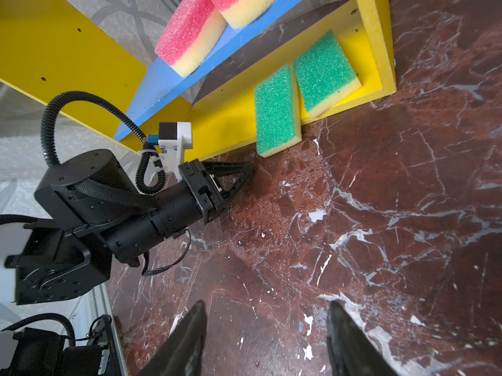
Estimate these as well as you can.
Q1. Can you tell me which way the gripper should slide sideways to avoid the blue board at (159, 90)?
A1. Right

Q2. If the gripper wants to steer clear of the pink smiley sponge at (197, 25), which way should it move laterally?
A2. Right

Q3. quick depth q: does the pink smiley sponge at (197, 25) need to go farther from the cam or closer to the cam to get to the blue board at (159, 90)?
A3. Farther

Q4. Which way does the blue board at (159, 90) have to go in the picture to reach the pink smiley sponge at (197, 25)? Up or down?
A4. Up

